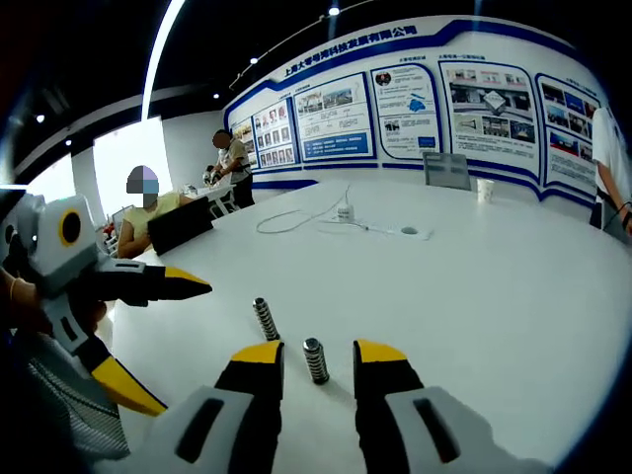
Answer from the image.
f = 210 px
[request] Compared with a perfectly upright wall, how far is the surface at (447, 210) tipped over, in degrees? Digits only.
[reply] 90
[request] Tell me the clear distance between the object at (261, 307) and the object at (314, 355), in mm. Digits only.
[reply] 66
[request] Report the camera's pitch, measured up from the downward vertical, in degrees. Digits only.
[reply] 67
